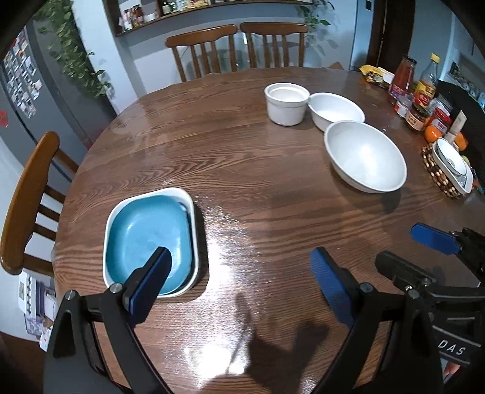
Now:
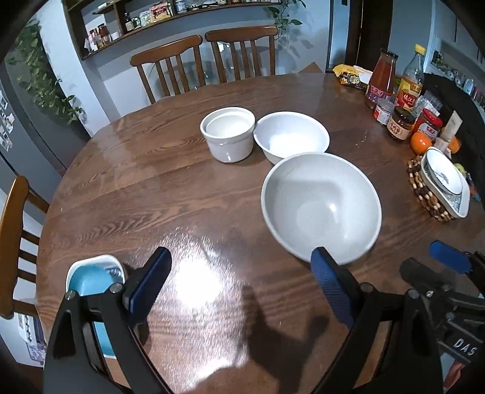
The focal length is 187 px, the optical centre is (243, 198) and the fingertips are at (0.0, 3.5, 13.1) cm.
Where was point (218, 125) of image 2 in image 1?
[279, 94]
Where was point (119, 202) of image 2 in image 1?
[177, 150]
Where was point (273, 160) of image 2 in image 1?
[322, 127]
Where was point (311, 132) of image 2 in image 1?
[350, 111]
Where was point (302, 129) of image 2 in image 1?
[343, 108]
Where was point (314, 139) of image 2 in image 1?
[353, 117]
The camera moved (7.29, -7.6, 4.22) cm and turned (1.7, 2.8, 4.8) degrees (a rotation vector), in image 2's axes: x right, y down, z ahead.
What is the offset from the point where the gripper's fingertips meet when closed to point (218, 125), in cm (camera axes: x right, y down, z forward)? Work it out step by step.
Match in image 1: (279, 94)
Lens distortion: too large to triangulate
Estimated depth: about 28.1 cm
Right of the camera: about -4.0 cm
Down from the camera: about -11.7 cm
From the fingertips = (right, down, depth) - fingertips = (-4.0, -11.7, 28.1) - (0.0, 3.5, 13.1) = (-4.0, -15.2, 15.0) cm
Between the fingers? no
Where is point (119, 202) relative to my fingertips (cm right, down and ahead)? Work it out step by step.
Match in image 1: (177, 150)
Lens distortion: too large to triangulate
Estimated depth: about 27.6 cm
Right of the camera: about -21.7 cm
Down from the camera: about 0.6 cm
From the fingertips = (right, down, depth) - fingertips = (-21.7, 0.6, 27.6) - (0.0, 3.5, 13.1) = (-21.7, -2.9, 14.5) cm
Between the fingers? no
